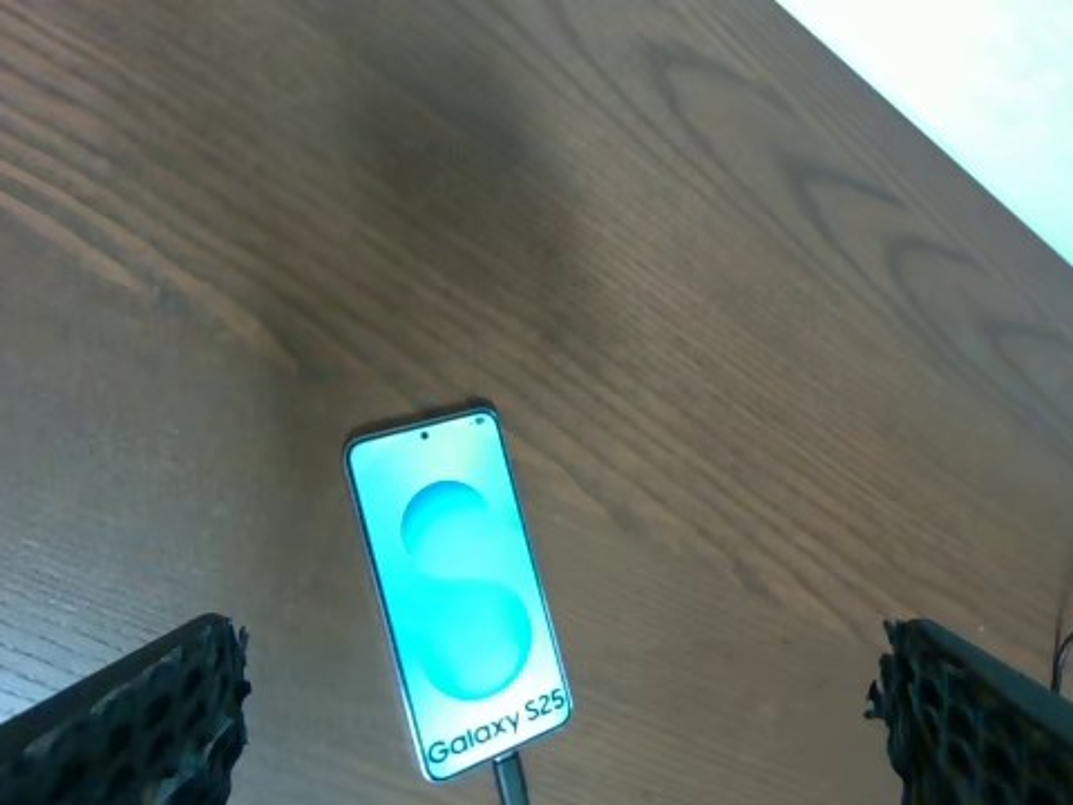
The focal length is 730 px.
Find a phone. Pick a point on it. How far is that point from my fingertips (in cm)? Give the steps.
Where the fingertips would meet: pixel (553, 661), depth ≈ 9.5 cm
Phone: pixel (428, 468), depth ≈ 31.0 cm
Forward = object depth - fingertip depth = 31.0 - 9.5 = 21.5 cm
Right of the fingertips ≈ -5.6 cm
Down from the fingertips ≈ -0.6 cm
Total distance = √(forward² + right² + down²) = √(21.5² + (-5.6)² + (-0.6)²) = 22.2 cm
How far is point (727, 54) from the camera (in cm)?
43.6
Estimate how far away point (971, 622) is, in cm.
46.5
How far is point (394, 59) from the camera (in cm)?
33.8
